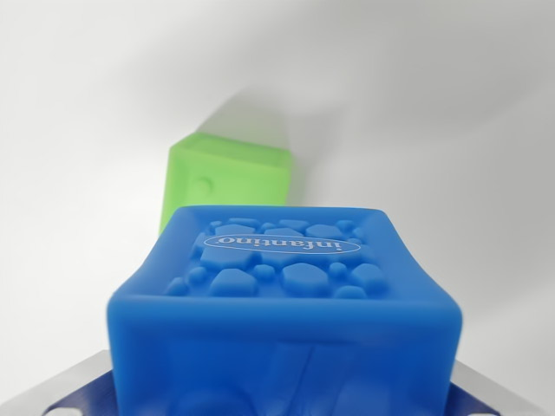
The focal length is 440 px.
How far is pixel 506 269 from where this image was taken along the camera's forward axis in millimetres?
258

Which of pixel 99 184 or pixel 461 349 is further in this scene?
pixel 461 349

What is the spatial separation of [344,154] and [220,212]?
0.142m

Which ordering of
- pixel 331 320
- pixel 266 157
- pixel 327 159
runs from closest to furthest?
pixel 331 320, pixel 266 157, pixel 327 159

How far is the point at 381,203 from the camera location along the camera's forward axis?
9.76 inches

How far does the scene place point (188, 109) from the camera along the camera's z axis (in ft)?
0.767

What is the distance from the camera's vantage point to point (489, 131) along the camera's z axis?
23.5 cm

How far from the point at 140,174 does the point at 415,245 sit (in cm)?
16.1

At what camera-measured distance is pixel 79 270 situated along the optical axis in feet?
0.859

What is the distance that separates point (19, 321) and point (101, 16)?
0.187 meters

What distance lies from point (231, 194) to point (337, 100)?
0.080 meters

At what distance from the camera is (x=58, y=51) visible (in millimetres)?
226

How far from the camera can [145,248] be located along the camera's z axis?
0.257 metres

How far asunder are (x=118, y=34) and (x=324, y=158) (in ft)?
0.403

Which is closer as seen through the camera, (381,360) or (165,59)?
(381,360)

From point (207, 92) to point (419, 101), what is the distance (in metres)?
0.111

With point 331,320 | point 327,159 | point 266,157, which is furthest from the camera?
point 327,159

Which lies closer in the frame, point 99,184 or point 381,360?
point 381,360

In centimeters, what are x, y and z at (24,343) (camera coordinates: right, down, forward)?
(-16.3, 8.4, 27.6)

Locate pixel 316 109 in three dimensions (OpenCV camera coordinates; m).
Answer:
(0.017, -0.053, 0.233)

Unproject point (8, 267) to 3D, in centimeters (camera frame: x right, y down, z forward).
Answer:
(-16.3, 3.4, 26.1)

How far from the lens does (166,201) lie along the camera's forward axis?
197mm

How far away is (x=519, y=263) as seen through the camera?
0.844 ft
